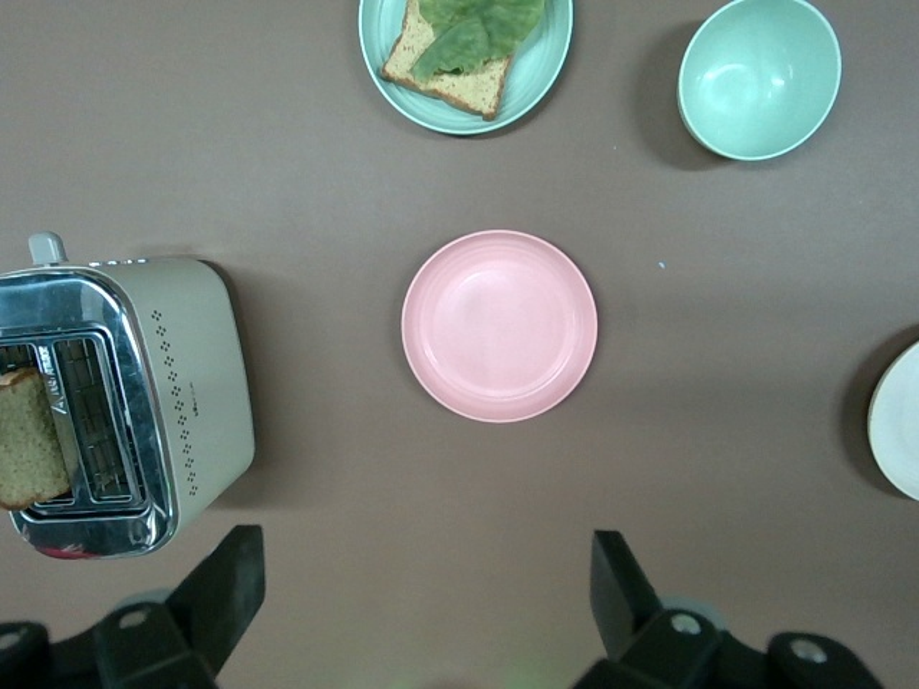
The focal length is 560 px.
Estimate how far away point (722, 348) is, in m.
0.577
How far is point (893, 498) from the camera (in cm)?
59.3
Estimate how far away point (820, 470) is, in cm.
59.3
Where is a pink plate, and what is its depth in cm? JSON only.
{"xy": [498, 312], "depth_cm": 58.5}
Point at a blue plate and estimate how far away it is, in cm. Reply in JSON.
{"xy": [537, 63], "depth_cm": 52.6}
